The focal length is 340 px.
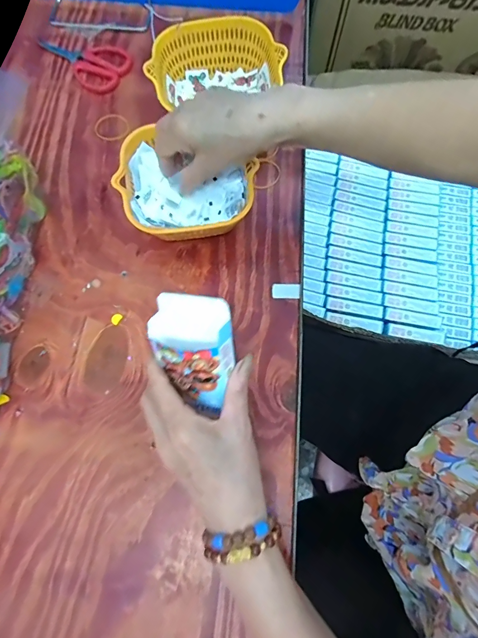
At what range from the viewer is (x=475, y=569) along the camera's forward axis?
21.8cm

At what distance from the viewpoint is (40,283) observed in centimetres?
39.9

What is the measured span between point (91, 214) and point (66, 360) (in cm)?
18.1

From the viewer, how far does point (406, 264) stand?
1.905ft

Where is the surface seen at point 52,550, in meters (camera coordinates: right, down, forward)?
(-0.177, 0.219, 0.327)

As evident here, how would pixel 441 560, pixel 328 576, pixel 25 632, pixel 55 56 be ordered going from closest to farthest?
1. pixel 441 560
2. pixel 25 632
3. pixel 328 576
4. pixel 55 56

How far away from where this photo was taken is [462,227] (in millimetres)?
672

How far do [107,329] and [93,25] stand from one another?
1.501 ft

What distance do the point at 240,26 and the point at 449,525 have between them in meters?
0.563

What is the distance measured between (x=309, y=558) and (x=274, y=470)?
160mm

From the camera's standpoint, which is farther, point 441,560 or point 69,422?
point 69,422

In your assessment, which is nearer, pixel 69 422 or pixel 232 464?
pixel 232 464

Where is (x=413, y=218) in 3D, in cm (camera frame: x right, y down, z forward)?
(30.5, -17.6, 60.4)

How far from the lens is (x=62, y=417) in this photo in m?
0.357

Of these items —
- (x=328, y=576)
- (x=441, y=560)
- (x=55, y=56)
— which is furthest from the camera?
(x=55, y=56)

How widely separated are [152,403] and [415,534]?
27.9 centimetres

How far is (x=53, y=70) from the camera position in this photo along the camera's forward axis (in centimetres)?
48.2

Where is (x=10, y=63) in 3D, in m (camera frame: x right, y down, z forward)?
(-0.327, -0.366, 0.494)

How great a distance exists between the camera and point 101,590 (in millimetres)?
315

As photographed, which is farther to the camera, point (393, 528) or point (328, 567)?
point (328, 567)

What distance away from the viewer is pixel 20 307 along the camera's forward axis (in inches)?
15.46

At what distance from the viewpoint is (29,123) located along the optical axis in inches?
18.20

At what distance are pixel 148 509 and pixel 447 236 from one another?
69.0 cm
